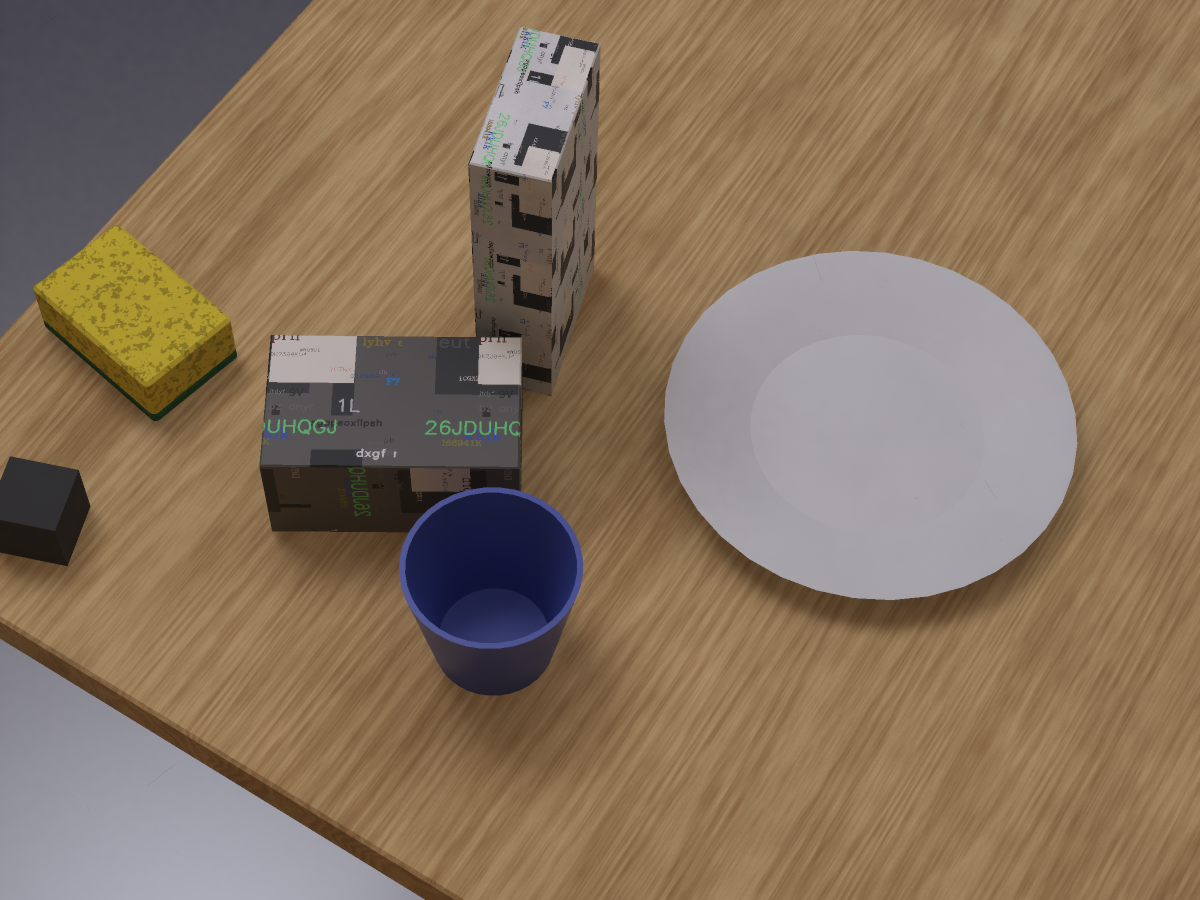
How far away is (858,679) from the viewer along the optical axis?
119.7cm

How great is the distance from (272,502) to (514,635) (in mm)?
142

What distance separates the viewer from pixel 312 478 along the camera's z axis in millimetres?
1189

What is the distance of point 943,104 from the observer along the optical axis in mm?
1397

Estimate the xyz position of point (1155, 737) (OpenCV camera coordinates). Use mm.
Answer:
(279, 144, 1183)

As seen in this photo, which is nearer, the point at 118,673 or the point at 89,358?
the point at 118,673

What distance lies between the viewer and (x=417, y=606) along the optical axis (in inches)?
45.20

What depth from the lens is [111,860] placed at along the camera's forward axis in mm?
2029

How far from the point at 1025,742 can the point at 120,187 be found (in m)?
1.479

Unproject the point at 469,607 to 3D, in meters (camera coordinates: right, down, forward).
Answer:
(-0.067, 0.081, 1.209)

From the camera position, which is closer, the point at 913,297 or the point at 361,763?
the point at 361,763

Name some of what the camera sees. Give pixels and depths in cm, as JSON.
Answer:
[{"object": "cup", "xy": [491, 586], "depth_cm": 121.4}, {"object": "box", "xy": [536, 199], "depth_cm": 113.7}]

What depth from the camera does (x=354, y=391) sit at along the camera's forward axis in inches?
47.35

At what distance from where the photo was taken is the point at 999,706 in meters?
1.190

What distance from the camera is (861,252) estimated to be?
1316mm

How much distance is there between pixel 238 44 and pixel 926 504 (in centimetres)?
146.2

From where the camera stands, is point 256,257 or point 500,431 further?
point 256,257
